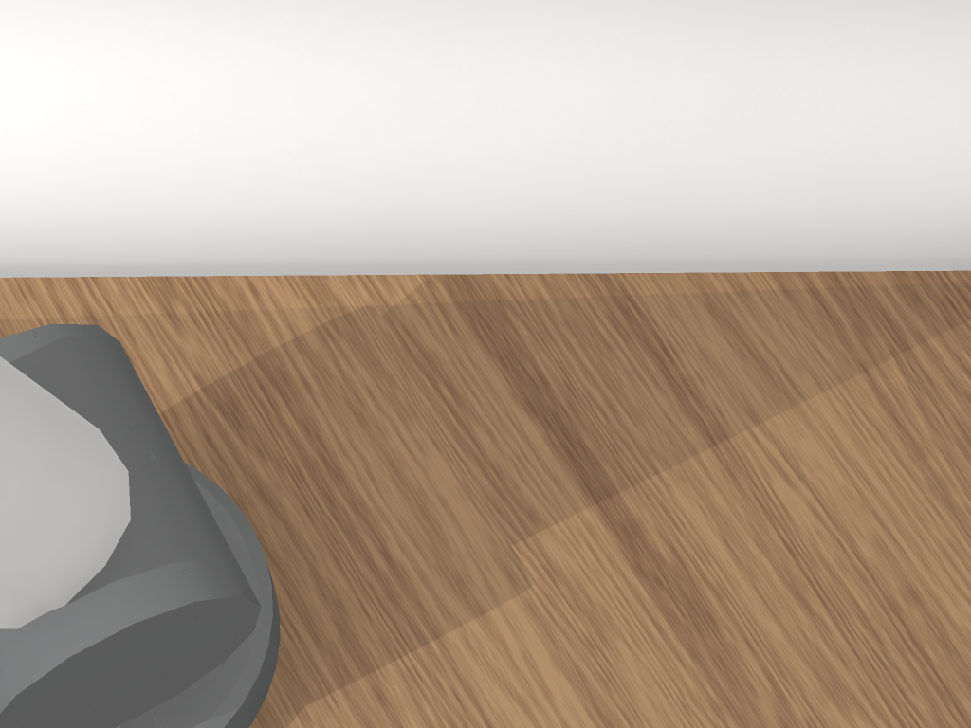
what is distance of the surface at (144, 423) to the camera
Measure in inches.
~26.5 inches
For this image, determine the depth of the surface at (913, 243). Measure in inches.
~17.0 inches
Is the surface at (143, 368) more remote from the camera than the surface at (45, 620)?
Yep
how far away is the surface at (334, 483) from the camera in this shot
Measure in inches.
~31.4 inches
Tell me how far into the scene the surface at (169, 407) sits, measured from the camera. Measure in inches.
~31.7 inches
